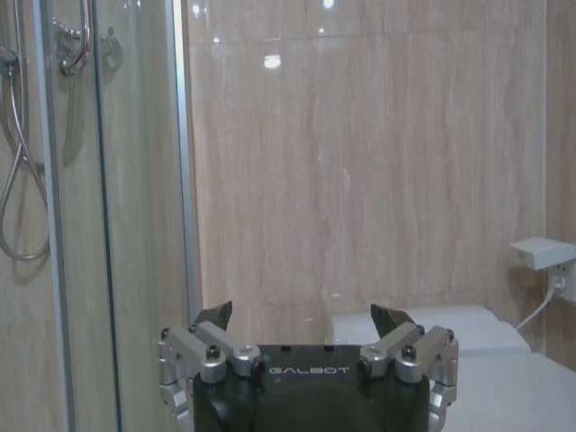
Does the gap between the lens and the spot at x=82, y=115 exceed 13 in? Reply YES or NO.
YES
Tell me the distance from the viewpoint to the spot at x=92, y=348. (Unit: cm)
It's roughly 48.2 cm from the lens.
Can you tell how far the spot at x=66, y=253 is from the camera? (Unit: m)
Roughly 0.430 m.
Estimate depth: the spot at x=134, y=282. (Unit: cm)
It's 61.8 cm away.
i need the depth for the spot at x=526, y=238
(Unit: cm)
84.0 cm from the camera.
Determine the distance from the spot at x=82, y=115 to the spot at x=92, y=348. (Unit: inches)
Around 11.4 in, point to point.
